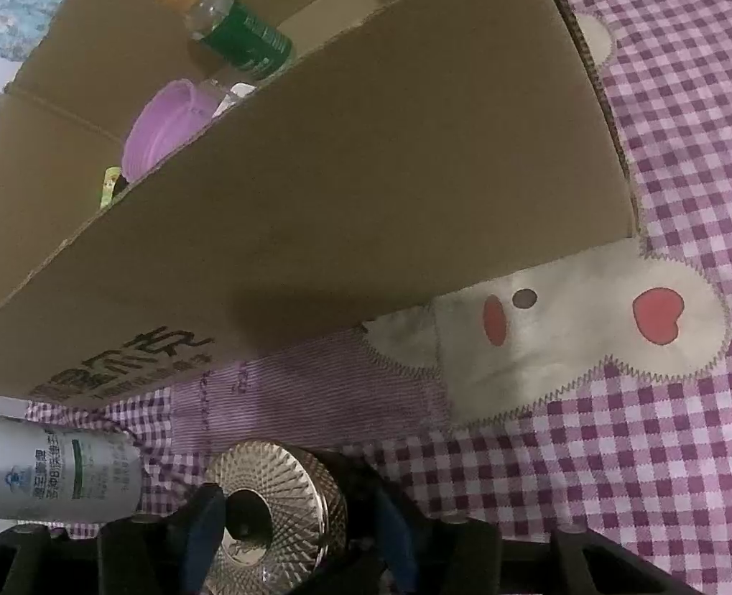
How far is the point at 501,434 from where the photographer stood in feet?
0.514

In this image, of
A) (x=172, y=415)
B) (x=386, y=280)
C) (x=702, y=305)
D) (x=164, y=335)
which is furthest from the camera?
(x=172, y=415)

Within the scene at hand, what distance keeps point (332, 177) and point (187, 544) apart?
0.079 m

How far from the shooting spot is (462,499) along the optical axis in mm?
157

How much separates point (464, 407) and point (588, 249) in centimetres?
6.4

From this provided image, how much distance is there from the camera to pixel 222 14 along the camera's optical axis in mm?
236

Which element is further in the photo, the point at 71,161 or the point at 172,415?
the point at 71,161

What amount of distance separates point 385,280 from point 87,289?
0.293 ft

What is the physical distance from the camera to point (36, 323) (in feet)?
0.526

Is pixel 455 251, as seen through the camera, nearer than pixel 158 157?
Yes

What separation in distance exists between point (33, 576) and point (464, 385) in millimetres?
136

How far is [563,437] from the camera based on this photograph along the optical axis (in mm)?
145

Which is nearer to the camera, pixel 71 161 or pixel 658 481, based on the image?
pixel 658 481

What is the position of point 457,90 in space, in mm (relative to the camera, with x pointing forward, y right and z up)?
(90, 17, 37)

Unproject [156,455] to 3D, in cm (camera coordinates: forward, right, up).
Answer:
(24.9, -10.6, -7.9)

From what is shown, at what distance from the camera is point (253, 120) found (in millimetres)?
91

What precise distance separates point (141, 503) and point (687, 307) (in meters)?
0.260

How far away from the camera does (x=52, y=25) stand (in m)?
0.259

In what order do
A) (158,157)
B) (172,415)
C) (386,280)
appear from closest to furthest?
(386,280)
(172,415)
(158,157)

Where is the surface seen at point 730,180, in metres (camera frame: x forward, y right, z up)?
(0.135, 0.114, 0.040)

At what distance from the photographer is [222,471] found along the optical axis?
0.146 metres

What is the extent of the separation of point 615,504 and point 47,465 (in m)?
0.233

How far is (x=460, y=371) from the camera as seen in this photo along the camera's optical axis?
171 millimetres
